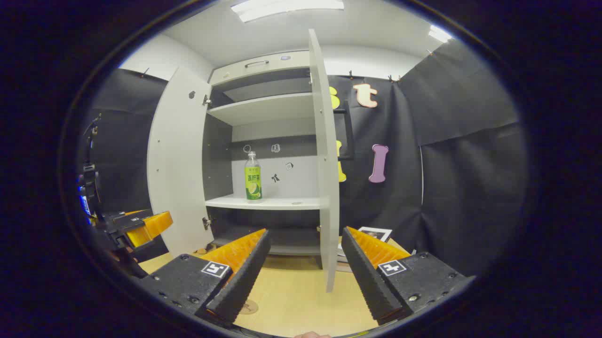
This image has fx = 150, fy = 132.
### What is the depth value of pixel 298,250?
I'd say 57.0 centimetres.

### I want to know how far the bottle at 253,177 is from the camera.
The depth is 55.0 centimetres.

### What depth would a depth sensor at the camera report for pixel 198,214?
Approximately 47.4 centimetres.

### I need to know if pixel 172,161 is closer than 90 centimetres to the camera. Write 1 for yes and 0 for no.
1

